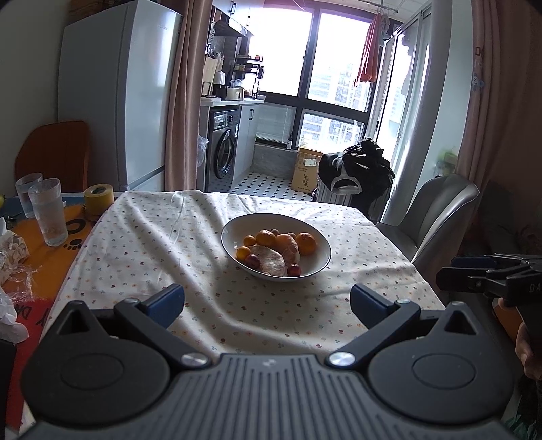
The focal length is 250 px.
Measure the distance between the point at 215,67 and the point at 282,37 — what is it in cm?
134.5

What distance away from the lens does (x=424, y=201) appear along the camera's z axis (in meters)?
1.211

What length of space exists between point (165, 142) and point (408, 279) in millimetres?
1243

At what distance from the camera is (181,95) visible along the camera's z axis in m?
1.126

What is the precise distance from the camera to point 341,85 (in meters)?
2.408

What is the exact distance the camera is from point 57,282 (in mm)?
306

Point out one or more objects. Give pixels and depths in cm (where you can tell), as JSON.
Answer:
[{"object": "grey chair", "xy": [437, 217]}, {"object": "flower-print tablecloth", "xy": [163, 244], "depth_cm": 43.8}, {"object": "white bowl", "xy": [318, 244], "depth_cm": 49.4}, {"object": "yellow tape roll", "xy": [98, 200], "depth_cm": 48.8}]

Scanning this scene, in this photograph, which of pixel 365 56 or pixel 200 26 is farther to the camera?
pixel 365 56

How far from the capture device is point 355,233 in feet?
1.985

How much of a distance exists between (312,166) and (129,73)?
2045 millimetres

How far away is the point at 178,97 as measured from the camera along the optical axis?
1125 mm

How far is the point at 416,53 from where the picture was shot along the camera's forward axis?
1.184 metres

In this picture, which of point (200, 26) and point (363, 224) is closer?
point (363, 224)

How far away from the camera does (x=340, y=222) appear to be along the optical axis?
0.642m

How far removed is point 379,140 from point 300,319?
215.3cm

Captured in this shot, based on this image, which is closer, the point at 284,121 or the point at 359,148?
the point at 359,148

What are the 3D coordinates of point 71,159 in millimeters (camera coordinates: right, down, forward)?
(-844, -283, 811)

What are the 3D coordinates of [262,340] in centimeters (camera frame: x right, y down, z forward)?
(-0.7, 15.2, 30.9)
